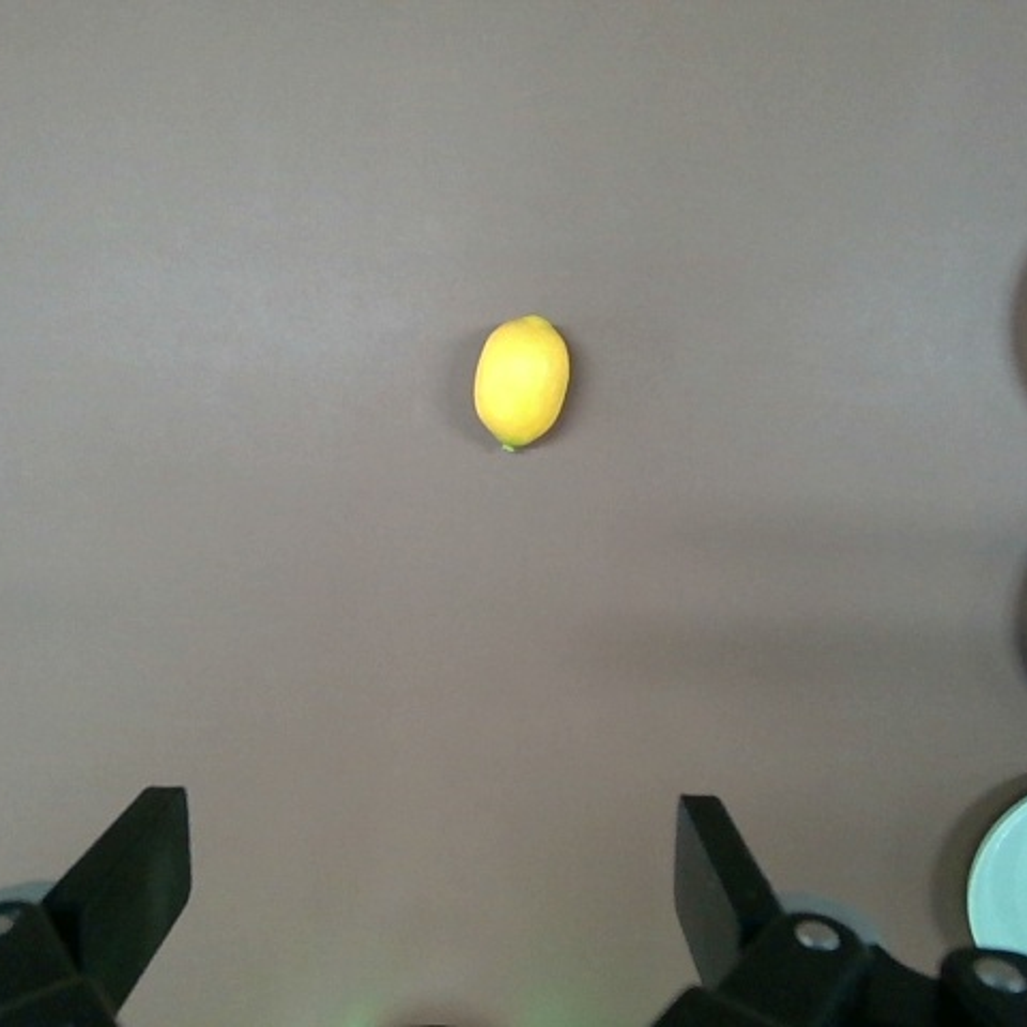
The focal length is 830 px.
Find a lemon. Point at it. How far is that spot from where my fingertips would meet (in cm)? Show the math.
Where the fingertips would meet: pixel (433, 836), depth ≈ 16.4 cm
Lemon: pixel (525, 362), depth ≈ 54.2 cm
Forward = object depth − fingertip depth = 54.2 − 16.4 = 37.8 cm
Right of the fingertips ≈ 3.6 cm
Down from the fingertips ≈ -16.7 cm
Total distance = √(forward² + right² + down²) = √(37.8² + 3.6² + (-16.7)²) = 41.5 cm
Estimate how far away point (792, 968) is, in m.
0.099
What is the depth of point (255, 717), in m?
0.649
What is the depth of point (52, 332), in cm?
61.2
